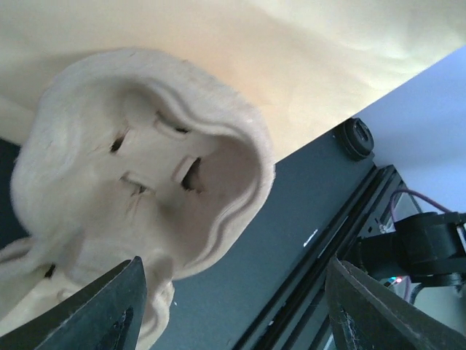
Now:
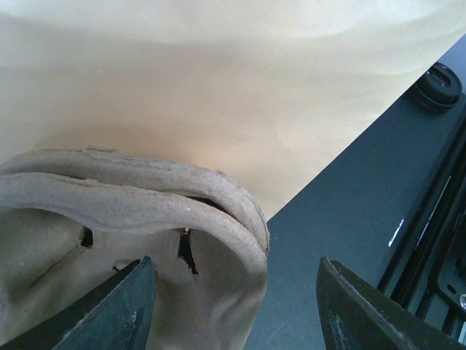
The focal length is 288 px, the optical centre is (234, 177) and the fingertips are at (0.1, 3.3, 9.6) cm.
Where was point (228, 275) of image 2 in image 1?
[240, 187]
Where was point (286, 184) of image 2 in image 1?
[276, 148]
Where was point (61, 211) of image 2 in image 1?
[165, 94]
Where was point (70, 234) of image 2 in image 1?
[112, 132]
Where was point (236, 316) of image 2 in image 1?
[236, 220]
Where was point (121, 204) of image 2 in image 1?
[212, 102]
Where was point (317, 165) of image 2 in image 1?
[300, 142]
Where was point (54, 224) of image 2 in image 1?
[109, 116]
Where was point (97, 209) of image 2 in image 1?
[197, 99]
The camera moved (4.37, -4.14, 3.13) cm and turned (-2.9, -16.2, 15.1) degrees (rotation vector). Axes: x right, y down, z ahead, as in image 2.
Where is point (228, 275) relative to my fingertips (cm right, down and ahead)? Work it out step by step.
Same point in image 1: (240, 187)
Lens distortion: small
Corrected for the turn = (240, 187) rotated by (2.9, 16.2, -15.1) degrees = (324, 160)
Disparity in y = 160 - 275 = -115 px
Pixels from centre = 160 - 177 = -17 px
Depth = (focal length * move down - pixels from centre * move ahead) / disparity = (288 * (-4.14) - (-17) * 3.13) / (-115) = (-1192.32 - (-53.21)) / (-115) = -1139.11 / (-115) = 9.9 cm
Right of the camera = (x - centre x) * depth / focal length = (228 - 234) * 9.9 / 288 = -0.2 cm
Down from the camera = (y - centre y) * depth / focal length = (275 - 177) * 9.9 / 288 = 3.4 cm
Offset = (right, down, depth) - fingertips = (-0.2, 3.4, 9.9) - (0.1, 3.3, 9.6) = (-0.3, 0.1, 0.3) cm
Would closing now pinch that exact spot? yes
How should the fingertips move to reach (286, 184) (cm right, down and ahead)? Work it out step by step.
Same point in image 1: (276, 148)
Lens distortion: small
Corrected for the turn = (276, 148) rotated by (2.9, 16.2, -15.1) degrees = (353, 108)
Disparity in y = 108 - 184 = -76 px
Pixels from centre = 108 - 177 = -69 px
Depth = (focal length * move down - pixels from centre * move ahead) / disparity = (288 * (-4.14) - (-69) * 3.13) / (-76) = (-1192.32 - (-215.97)) / (-76) = -976.35 / (-76) = 12.8 cm
Right of the camera = (x - centre x) * depth / focal length = (286 - 234) * 12.8 / 288 = 2.3 cm
Down from the camera = (y - centre y) * depth / focal length = (184 - 177) * 12.8 / 288 = 0.3 cm
Offset = (right, down, depth) - fingertips = (2.3, 0.3, 12.8) - (0.1, 3.3, 9.6) = (2.2, -3.0, 3.2) cm
Would closing now pinch that exact spot? no
